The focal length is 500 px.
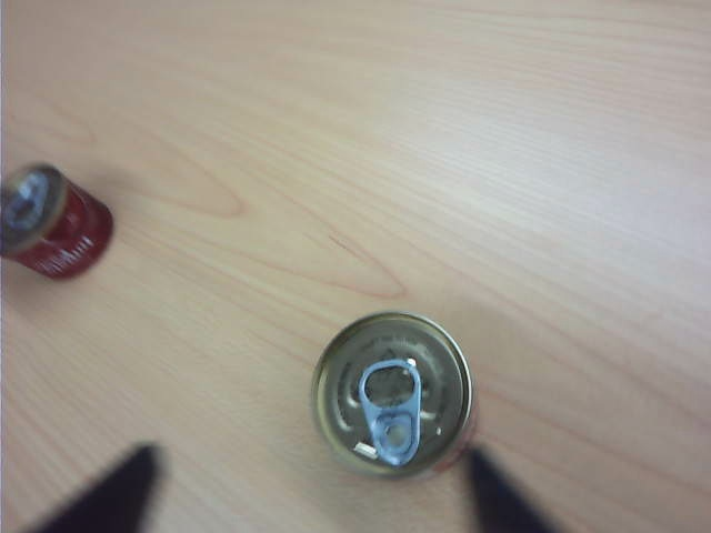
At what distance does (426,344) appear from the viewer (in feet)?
0.57

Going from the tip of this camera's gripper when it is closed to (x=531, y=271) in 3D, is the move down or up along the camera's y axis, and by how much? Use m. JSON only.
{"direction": "up", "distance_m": 0.034}

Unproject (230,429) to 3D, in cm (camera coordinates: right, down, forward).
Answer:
(-5.7, 7.2, 22.1)

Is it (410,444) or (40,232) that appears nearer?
(410,444)

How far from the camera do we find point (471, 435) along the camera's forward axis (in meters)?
0.19

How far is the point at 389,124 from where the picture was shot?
26.7cm

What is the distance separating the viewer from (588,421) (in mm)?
182

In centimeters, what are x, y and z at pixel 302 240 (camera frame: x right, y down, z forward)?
(-3.0, -1.2, 25.3)

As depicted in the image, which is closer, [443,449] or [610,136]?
[443,449]

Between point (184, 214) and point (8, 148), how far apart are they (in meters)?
0.19

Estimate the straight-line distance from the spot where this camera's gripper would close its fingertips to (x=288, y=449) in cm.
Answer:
12.3

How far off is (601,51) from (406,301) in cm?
15.4

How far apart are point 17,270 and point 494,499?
0.33 metres

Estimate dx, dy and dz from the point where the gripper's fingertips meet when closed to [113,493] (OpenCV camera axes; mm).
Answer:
(-30, -1, -15)

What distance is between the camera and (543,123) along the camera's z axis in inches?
9.37

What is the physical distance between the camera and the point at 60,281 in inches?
11.49

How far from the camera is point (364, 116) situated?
275 millimetres

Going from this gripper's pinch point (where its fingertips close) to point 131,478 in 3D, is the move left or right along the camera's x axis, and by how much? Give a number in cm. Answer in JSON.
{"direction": "left", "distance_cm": 2.9}

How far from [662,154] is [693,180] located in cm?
1.7

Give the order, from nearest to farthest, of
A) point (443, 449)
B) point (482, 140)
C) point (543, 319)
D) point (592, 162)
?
point (443, 449)
point (543, 319)
point (592, 162)
point (482, 140)

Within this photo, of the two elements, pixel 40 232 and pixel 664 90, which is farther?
pixel 40 232

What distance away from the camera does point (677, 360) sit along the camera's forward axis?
0.18 meters

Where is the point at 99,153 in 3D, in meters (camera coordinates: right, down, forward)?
(-0.172, -0.073, 0.332)

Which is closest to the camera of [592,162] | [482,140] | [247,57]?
[592,162]

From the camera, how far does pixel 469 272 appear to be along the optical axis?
0.22m

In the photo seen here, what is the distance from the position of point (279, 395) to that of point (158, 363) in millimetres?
69

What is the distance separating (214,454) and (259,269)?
0.09 meters
